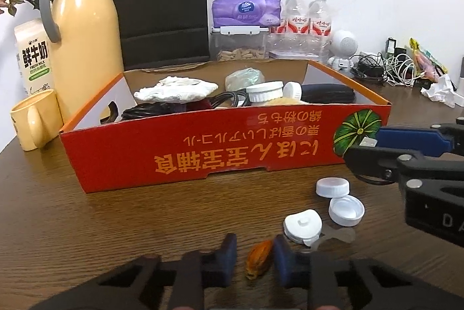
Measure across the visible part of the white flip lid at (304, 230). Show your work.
Physical size ≈ 2.6 cm
Edges: (299, 212), (309, 246)
Size in pixels = √((309 - 299)² + (246 - 212)²) = 35 px
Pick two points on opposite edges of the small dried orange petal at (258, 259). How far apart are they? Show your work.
Physical size ≈ 2.6 cm
Edges: (255, 279), (261, 241)
Size in pixels = √((261 - 255)² + (279 - 241)²) = 38 px
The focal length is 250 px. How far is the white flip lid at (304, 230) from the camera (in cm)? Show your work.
Distance = focal length · physical size / size in pixels = 250 · 2.6 / 35 = 18.6 cm
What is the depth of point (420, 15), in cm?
58.7
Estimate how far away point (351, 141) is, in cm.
24.5
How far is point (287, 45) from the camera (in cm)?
55.7
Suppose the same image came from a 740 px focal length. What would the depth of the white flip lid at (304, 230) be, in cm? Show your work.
Distance = focal length · physical size / size in pixels = 740 · 2.6 / 35 = 55.0 cm
